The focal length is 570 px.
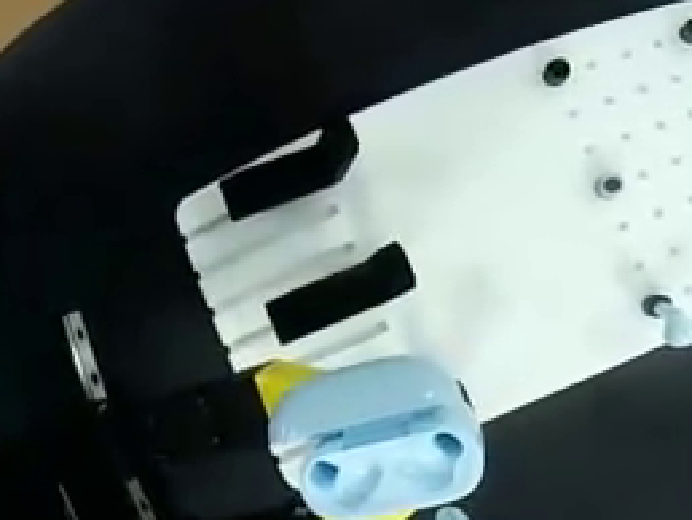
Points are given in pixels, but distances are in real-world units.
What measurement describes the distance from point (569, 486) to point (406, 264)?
0.140m

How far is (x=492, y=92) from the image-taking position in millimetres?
258

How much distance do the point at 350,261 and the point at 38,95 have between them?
0.784ft

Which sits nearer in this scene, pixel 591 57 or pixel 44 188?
pixel 591 57

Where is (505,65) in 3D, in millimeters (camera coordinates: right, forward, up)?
(73, 257, 96)

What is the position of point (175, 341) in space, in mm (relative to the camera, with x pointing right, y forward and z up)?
(-91, 290, -40)

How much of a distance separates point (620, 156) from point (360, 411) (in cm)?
19.1

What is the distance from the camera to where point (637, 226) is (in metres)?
0.242

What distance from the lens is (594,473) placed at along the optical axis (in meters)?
0.246

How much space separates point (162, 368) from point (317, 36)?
0.623 ft

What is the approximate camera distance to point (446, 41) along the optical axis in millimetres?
269

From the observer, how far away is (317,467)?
0.143 meters

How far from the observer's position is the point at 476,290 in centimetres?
25.5

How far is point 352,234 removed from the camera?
26.7cm

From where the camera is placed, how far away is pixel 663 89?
24.2 centimetres

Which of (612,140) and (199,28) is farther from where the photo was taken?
(199,28)

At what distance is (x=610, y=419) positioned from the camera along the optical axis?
245mm

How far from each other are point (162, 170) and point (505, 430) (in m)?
0.223

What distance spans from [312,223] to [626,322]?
15.6cm

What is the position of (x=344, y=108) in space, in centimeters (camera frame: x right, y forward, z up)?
(-0.3, 27.7, 7.5)

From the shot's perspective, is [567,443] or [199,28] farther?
[199,28]
